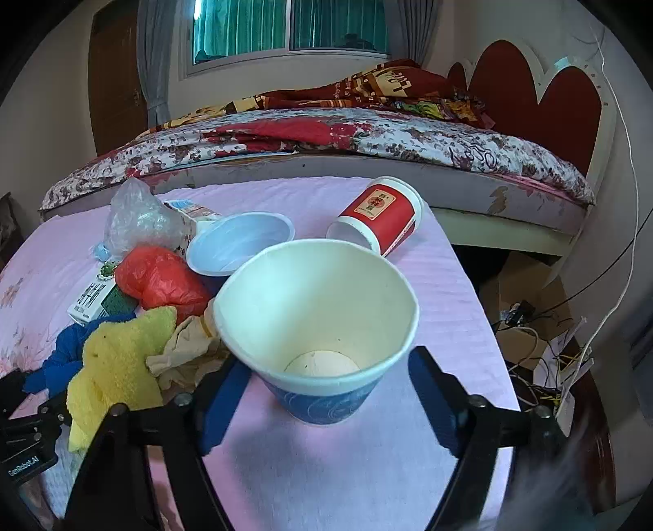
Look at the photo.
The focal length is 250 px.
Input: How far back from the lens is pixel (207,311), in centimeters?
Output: 13.1 cm
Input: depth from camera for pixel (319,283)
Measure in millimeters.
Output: 120 mm
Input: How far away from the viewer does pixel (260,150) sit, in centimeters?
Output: 43.0 cm
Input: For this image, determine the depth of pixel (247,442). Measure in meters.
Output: 0.118 m
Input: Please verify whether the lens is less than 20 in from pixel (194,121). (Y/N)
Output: N
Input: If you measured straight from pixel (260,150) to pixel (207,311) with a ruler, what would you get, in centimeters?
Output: 41.0 cm
